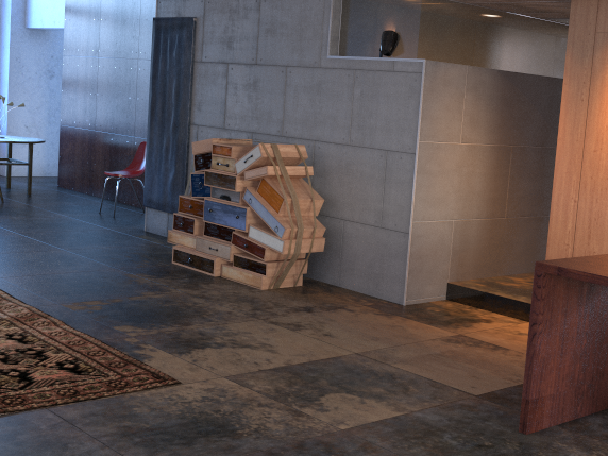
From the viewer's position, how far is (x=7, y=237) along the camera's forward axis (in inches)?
413

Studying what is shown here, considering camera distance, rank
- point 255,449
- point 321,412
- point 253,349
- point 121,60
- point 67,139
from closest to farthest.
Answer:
point 255,449 → point 321,412 → point 253,349 → point 121,60 → point 67,139

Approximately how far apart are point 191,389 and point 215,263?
136 inches

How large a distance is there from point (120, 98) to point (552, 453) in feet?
34.1

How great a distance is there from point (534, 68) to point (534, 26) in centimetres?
42

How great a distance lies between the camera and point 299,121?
926 cm

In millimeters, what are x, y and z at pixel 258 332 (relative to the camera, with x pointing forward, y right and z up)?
(7037, -323, -765)

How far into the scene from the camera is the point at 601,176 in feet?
23.5

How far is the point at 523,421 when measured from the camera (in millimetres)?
5103

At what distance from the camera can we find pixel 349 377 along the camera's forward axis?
6.00 m

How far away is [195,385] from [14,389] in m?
0.98

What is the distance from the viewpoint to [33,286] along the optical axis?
816 cm

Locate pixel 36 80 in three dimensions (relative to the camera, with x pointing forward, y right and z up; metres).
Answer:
(16.66, -4.50, 2.51)

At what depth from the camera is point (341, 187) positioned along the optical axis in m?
8.81

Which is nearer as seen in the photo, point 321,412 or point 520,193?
point 321,412

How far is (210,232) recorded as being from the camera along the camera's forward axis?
30.4 ft

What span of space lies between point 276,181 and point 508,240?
2.34 meters

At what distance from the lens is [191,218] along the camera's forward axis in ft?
31.3

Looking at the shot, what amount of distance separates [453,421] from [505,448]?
0.44 m

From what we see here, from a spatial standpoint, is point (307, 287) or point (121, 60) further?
point (121, 60)

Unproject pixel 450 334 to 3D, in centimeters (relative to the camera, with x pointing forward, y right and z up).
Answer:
(728, 114, -83)

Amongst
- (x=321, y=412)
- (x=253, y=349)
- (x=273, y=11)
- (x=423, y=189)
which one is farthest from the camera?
(x=273, y=11)

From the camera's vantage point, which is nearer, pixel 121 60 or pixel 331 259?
pixel 331 259
